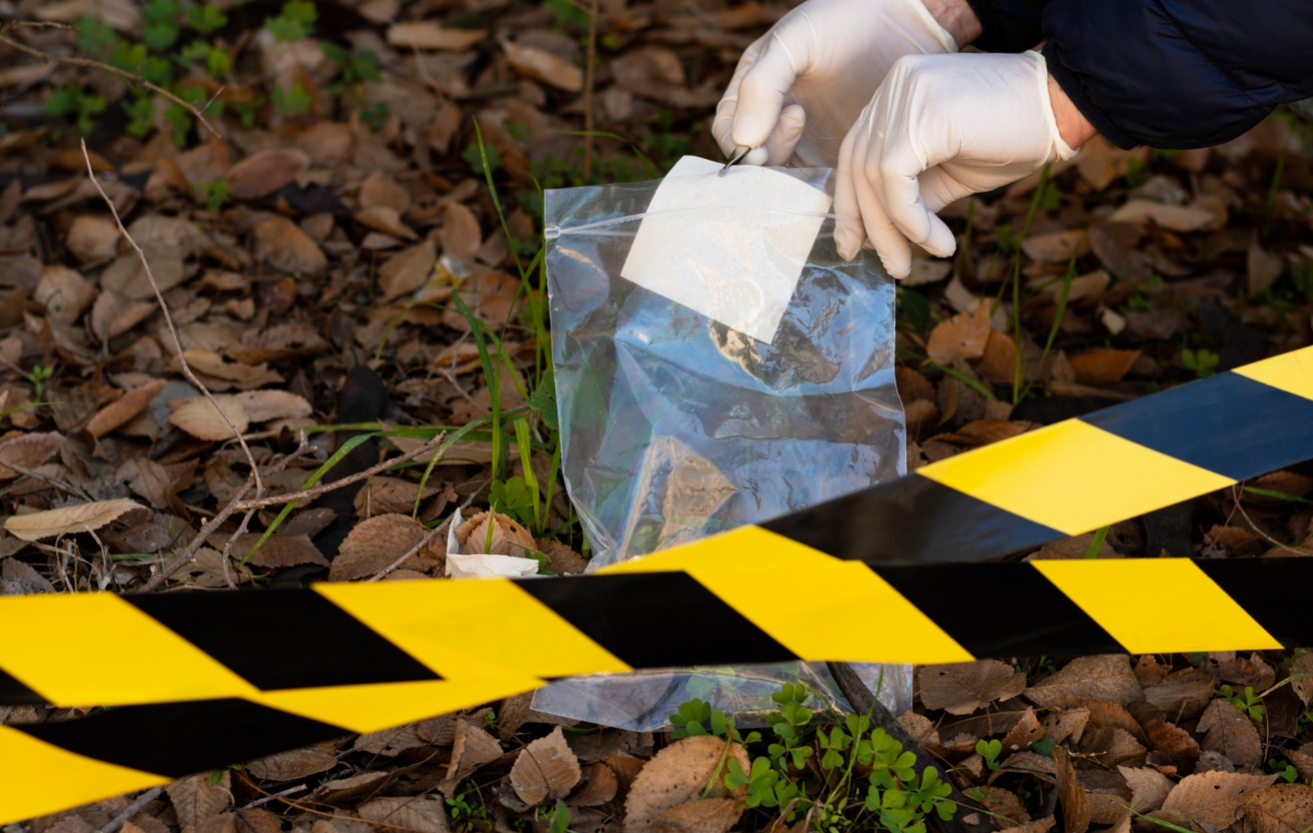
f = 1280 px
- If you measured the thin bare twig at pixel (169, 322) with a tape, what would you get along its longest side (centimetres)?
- 26.8 cm
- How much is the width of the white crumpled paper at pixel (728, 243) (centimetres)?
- 8.9 cm
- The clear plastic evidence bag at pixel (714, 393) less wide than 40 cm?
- Yep
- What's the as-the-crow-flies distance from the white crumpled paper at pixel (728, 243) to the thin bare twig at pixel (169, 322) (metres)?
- 0.291 m
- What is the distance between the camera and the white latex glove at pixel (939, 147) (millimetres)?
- 672 mm
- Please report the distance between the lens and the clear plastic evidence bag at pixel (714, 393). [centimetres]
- 67.4 cm
